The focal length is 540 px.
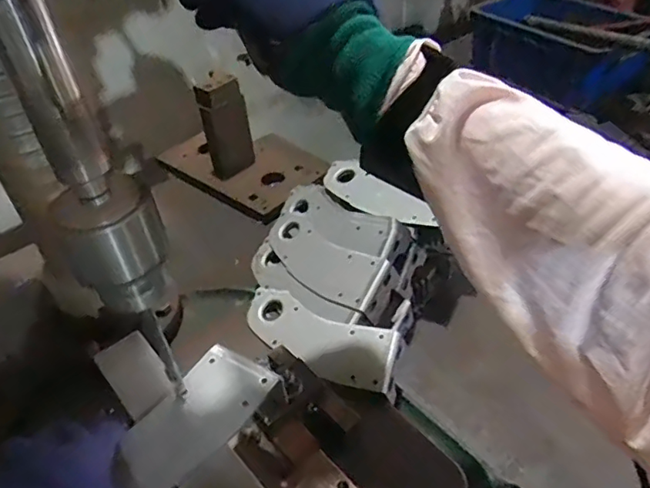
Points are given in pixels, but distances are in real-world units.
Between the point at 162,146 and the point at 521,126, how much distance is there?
1.146 m

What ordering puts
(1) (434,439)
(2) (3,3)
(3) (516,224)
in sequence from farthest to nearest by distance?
(1) (434,439)
(3) (516,224)
(2) (3,3)

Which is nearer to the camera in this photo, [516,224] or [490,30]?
[516,224]

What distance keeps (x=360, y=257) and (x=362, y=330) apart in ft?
0.277

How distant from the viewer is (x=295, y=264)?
2.015 feet

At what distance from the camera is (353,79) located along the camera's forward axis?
29.1 centimetres

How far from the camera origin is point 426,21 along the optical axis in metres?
1.829

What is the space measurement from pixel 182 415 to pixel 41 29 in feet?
0.843

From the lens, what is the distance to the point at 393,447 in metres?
0.459

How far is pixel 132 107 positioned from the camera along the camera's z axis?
1.224 meters

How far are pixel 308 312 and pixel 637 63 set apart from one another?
27.42 inches

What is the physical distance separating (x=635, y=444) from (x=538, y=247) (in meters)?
0.104

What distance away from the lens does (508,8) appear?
43.48 inches

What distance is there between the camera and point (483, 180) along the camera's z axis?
27.7cm

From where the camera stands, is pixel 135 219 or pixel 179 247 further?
pixel 179 247

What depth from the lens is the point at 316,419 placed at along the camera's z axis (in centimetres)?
46.7

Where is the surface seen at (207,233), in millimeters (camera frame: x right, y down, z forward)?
(-181, -17, 828)

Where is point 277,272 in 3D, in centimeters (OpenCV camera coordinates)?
(-5.5, 3.3, 62.0)

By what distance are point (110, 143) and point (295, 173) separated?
590 mm

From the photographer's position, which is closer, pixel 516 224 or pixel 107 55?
pixel 516 224

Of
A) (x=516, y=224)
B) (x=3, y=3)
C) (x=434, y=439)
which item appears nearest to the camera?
(x=3, y=3)

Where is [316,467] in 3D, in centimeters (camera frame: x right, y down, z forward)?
(-0.7, 17.6, 42.7)

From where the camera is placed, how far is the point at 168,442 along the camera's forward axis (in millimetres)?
353
